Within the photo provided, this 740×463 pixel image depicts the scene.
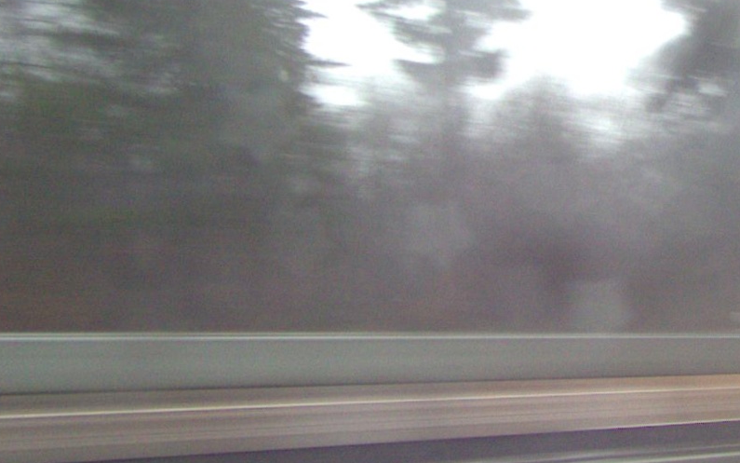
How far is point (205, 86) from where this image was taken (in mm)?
28649

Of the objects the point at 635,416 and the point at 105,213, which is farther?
the point at 105,213

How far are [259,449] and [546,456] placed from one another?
3.86ft

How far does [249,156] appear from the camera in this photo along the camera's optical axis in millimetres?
28648

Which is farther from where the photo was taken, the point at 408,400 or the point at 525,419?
the point at 525,419

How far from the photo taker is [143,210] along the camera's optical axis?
27.3 metres

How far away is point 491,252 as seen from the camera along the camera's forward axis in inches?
1200

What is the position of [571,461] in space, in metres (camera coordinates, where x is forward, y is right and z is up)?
(3.69, 0.82, -0.92)

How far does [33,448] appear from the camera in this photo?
368cm

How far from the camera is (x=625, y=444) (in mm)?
4325

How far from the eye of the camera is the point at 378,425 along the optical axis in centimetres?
393

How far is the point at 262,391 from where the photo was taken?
350 centimetres

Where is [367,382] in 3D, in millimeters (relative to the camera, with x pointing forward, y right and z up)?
(3593, -7, -560)

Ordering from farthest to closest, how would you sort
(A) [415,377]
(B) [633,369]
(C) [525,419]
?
(C) [525,419] > (B) [633,369] > (A) [415,377]

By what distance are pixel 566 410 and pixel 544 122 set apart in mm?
27596

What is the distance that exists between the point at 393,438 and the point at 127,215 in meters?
23.7

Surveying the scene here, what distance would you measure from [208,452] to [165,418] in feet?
1.74

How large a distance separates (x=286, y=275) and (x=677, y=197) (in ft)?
52.9

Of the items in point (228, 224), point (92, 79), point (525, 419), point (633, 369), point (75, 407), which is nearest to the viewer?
point (75, 407)

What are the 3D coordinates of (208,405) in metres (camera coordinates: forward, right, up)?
(3.50, -0.57, -0.61)

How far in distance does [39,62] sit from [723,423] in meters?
23.8

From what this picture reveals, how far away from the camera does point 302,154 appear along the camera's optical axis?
29227 millimetres

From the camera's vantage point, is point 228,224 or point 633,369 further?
point 228,224
